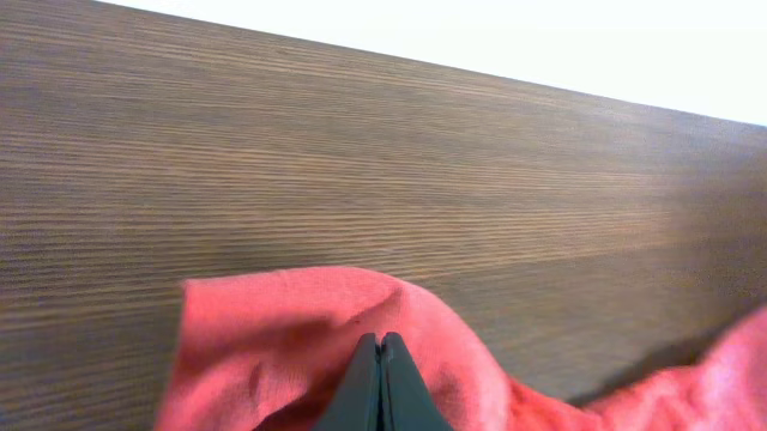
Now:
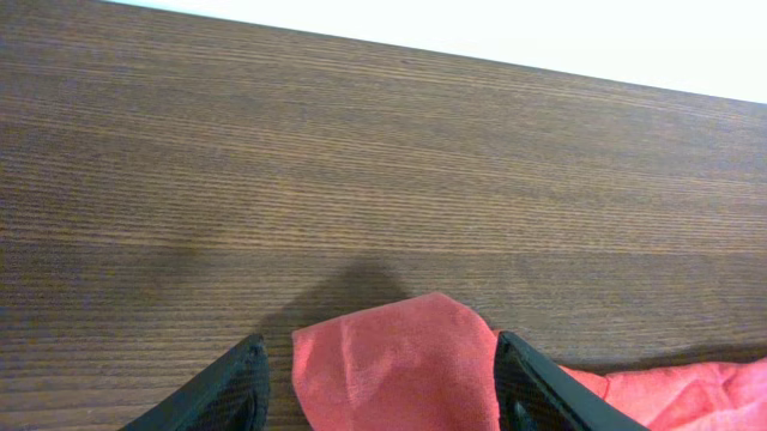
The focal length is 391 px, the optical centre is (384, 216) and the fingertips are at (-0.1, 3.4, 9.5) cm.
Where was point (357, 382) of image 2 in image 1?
out of view
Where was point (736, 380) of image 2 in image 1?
[695, 386]
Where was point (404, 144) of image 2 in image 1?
[290, 150]
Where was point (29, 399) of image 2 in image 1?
out of view
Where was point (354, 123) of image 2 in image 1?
[217, 126]
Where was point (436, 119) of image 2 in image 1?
[328, 118]
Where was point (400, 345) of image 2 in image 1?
out of view
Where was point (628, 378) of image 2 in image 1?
[602, 408]
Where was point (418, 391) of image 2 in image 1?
out of view
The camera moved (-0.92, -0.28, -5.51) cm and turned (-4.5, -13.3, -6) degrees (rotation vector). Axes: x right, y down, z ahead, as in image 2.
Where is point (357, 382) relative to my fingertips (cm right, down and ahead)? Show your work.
In image 1: out of view, so can't triangulate
Depth by eye ≈ 15.0 cm
Right of the camera = (x - centre x) · depth / focal length = (357 - 384) · 15.0 / 391 = -1.0 cm
Down from the camera = (y - centre y) · depth / focal length = (382 - 216) · 15.0 / 391 = 6.4 cm
From the fingertips = (right, down, depth) - fingertips = (-1.0, 6.4, 15.0) - (-0.1, 3.4, 9.5) = (-0.9, 3.0, 5.5) cm
Between the fingers? no
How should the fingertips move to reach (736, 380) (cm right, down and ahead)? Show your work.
In image 1: (695, 386)
Lens distortion: small
With the camera's turn undone = (695, 386) rotated by (4.5, 13.3, 6) degrees = (837, 430)
Disparity in x = 837 - 736 = 101 px
Pixels from centre = 837 - 384 = 453 px
Depth = (focal length · move right - pixels from centre · move ahead) / disparity = (391 · (-0.92) - 453 · (-5.51)) / 101 = (-359.72 - (-2496.03)) / 101 = 2136.31 / 101 = 21.2 cm
Right of the camera ≈ 19.3 cm
Down from the camera ≈ 9.0 cm
From the fingertips = (right, down, depth) - fingertips = (19.3, 9.0, 21.2) - (-0.1, 3.4, 9.5) = (19.4, 5.6, 11.7) cm
Between the fingers? no
